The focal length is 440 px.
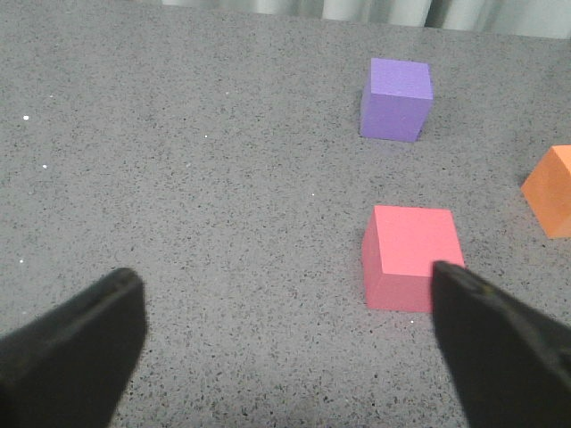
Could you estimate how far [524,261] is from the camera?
388 mm

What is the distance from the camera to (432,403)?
310mm

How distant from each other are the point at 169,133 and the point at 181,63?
4.82 inches

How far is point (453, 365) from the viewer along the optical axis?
9.5 cm

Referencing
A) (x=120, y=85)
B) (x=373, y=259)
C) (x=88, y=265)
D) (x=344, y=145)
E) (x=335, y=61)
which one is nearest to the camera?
(x=373, y=259)

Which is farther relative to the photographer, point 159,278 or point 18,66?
point 18,66

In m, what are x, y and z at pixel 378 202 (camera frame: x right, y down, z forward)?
(0.089, 0.008, 0.420)

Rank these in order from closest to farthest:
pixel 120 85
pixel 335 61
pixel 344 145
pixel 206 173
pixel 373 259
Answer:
pixel 373 259 → pixel 206 173 → pixel 344 145 → pixel 120 85 → pixel 335 61

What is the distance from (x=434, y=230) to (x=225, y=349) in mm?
180

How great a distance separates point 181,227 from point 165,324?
3.49 inches

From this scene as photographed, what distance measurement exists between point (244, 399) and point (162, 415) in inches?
2.16

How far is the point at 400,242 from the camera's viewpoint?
1.052 feet

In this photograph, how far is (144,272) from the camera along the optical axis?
14.25 inches

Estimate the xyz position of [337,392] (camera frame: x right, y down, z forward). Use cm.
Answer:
(3.6, 14.0, 31.1)

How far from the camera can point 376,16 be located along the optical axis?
0.638 m

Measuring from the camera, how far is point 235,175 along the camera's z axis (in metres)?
0.433

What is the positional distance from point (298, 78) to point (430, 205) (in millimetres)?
226

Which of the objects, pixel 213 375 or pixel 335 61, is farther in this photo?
pixel 335 61

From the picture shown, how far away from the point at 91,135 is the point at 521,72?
52.3 centimetres

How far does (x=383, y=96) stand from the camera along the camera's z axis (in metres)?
0.432

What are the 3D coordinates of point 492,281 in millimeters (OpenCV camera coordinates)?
(175, 74, 373)

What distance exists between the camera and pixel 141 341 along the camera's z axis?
99 mm

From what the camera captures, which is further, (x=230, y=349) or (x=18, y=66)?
(x=18, y=66)
